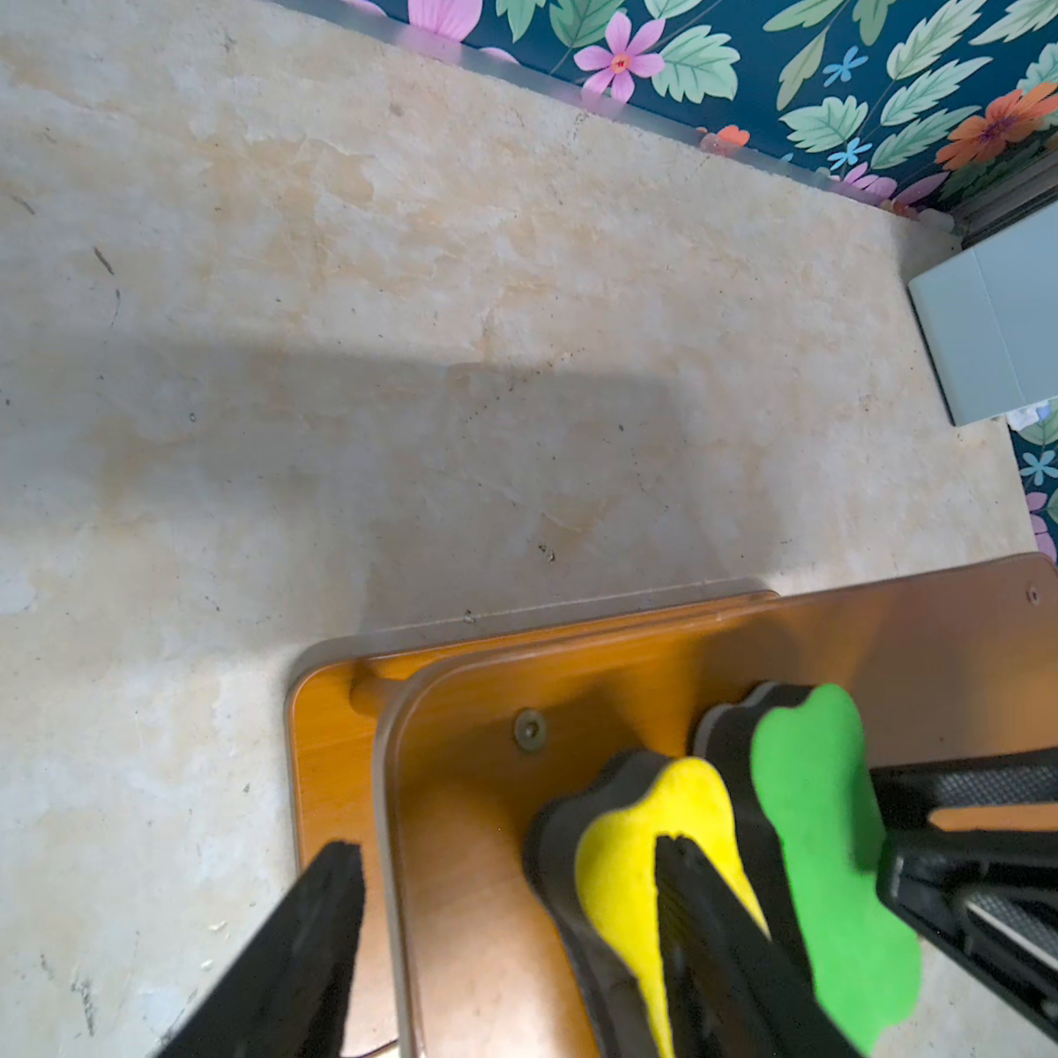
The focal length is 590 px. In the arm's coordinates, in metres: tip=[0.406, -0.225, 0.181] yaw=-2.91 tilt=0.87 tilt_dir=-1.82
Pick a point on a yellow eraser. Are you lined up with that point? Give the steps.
Yellow eraser: at (626, 850)
Spot straight below the gripper: (466, 841)
Gap right in the picture ≈ 0.023 m
Gap up in the picture ≈ 0.000 m
Picture right, in the arm's axes = (cos(yaw), sin(yaw)) = (cos(-2.91), sin(-2.91)) = (-0.973, -0.230)
Picture up, in the arm's axes = (-sin(yaw), cos(yaw)) = (0.230, -0.973)
Move = gap right × picture right + gap up × picture up = 0.023 × (-0.973, -0.230) + 0.000 × (0.230, -0.973) = (-0.022, -0.005) m
Goal = tip + move = (0.406, -0.225) + (-0.022, -0.005) = (0.384, -0.230) m
Length of the move = √((-0.022)² + (-0.005)²) = 0.023 m
Lined up (within 0.02 m)? 0.023 ≥ 0.02, so no
